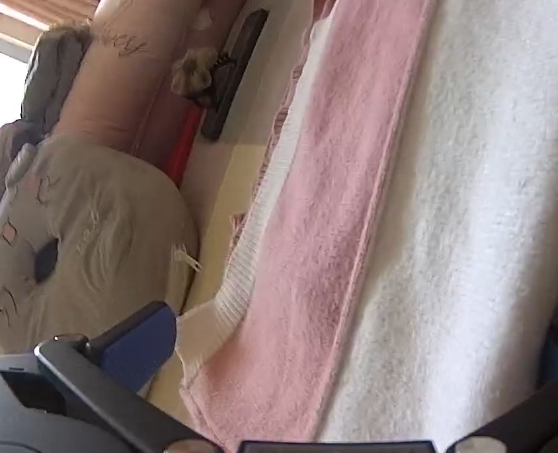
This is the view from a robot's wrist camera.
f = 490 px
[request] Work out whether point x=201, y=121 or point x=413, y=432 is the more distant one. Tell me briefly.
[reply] Point x=201, y=121, it's more distant.
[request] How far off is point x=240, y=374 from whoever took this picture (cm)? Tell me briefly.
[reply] Around 26.2 centimetres.
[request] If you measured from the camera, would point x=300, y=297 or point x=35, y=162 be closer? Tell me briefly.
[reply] Going with point x=300, y=297.
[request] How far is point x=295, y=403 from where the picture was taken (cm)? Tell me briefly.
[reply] 20.6 centimetres from the camera.
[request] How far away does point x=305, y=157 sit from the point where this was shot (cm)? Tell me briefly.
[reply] I'd say 25.4 centimetres.
